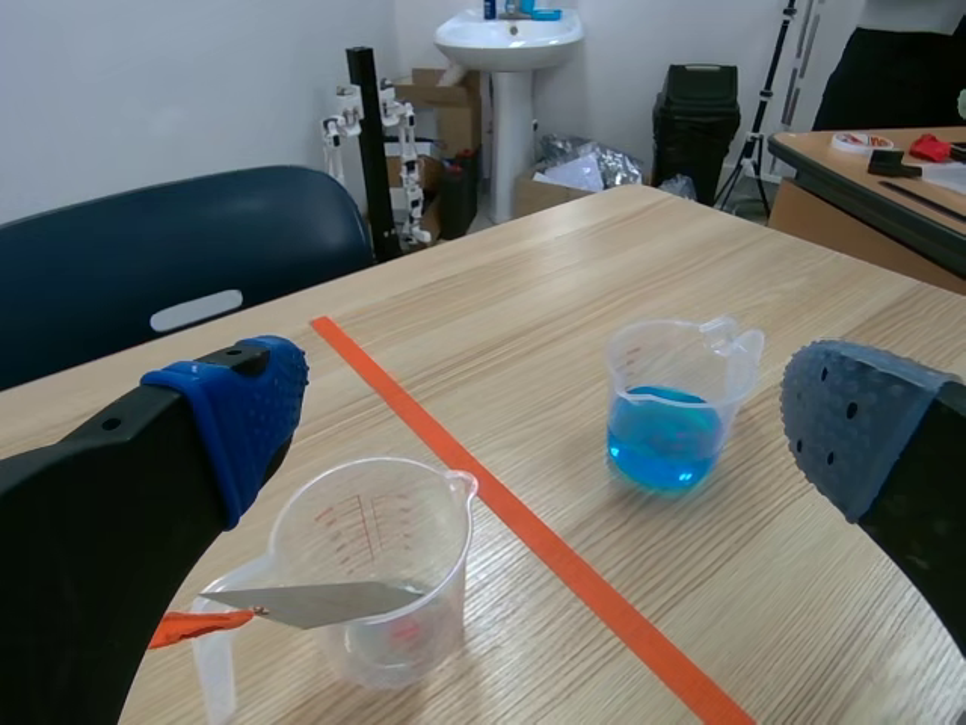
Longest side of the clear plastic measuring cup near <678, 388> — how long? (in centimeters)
about 11.4 cm
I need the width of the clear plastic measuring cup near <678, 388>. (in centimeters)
about 7.6 cm
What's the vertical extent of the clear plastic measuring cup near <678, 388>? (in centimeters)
about 8.5 cm
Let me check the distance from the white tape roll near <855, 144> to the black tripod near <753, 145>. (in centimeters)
about 160.4 cm
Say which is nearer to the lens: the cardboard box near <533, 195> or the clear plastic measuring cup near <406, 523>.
the clear plastic measuring cup
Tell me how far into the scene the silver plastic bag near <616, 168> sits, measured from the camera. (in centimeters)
about 243.2 cm
